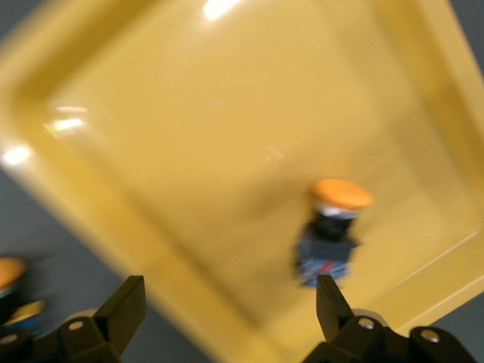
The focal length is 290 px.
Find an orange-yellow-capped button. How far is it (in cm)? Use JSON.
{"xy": [340, 193], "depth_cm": 19.6}
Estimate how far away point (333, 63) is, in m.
0.201
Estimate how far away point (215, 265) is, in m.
0.239
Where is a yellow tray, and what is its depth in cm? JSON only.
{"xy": [177, 125], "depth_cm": 20.5}
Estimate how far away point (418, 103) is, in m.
0.211
